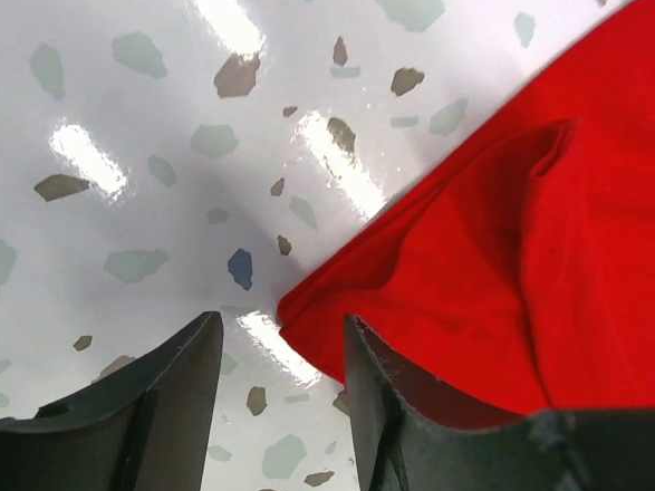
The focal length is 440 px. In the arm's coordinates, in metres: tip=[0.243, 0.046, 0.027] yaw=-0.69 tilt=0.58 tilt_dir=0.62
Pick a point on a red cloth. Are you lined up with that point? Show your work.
Red cloth: at (507, 275)
Going straight down, the gripper lands at: (274, 300)
Gap right in the picture ≈ 0.096 m
Gap up in the picture ≈ 0.006 m
Picture right, in the arm's axes = (cos(yaw), sin(yaw)) = (cos(-0.69), sin(-0.69)) = (0.771, -0.637)
Picture up, in the arm's axes = (-sin(yaw), cos(yaw)) = (0.637, 0.771)
Move = gap right × picture right + gap up × picture up = 0.096 × (0.771, -0.637) + 0.006 × (0.637, 0.771) = (0.078, -0.057) m
New position = tip + move = (0.243, 0.046) + (0.078, -0.057) = (0.321, -0.011) m
Length of the move = √(0.078² + (-0.057)²) = 0.097 m
Lined up (within 0.02 m)? 0.097 ≥ 0.02, so no
